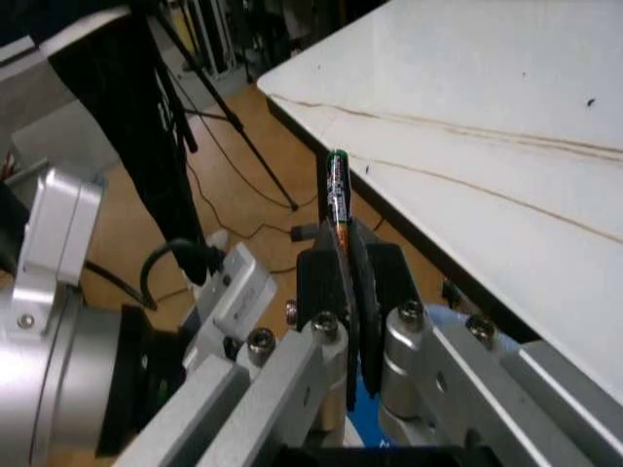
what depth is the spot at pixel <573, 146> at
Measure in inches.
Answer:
12.5
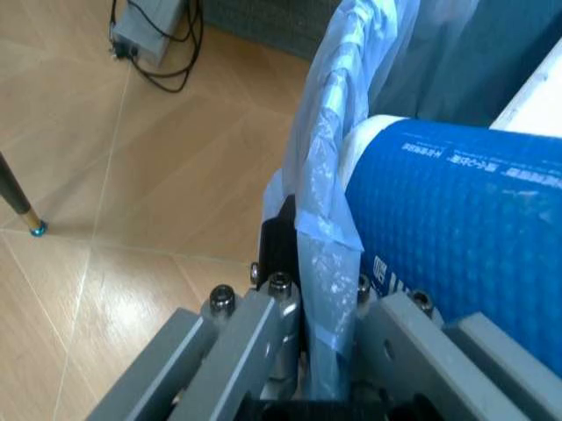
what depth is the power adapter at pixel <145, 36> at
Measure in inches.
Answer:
35.0
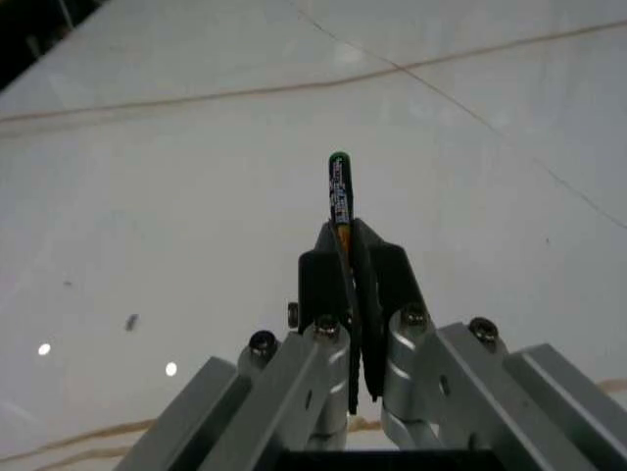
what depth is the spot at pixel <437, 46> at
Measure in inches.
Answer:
15.4
